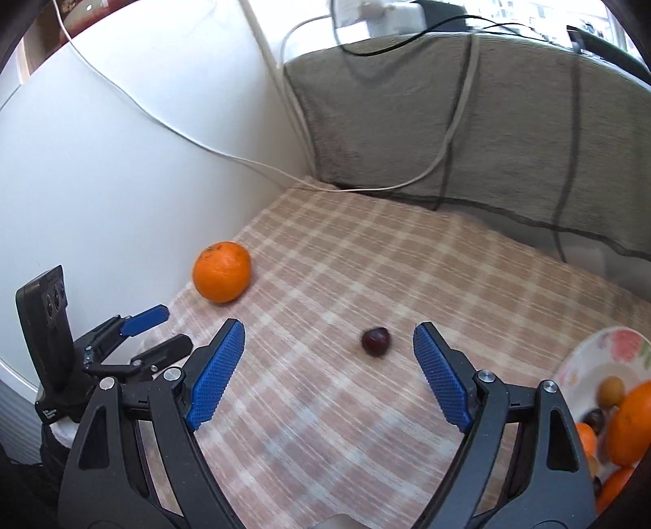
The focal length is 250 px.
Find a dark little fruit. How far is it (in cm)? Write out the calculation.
Pixel: (376, 340)
Endpoints: (362, 346), (390, 338)
Size in pixels = √((390 - 362)² + (346 - 338)²) = 29 px
True size ≈ 2.2 cm
Distance from the camera = focal length · true size / size in pixels = 250 · 2.2 / 29 = 19.0 cm
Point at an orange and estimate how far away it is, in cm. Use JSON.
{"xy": [222, 269], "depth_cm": 24.5}
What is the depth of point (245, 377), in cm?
19.8
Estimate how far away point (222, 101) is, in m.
0.27
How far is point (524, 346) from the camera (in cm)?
14.1
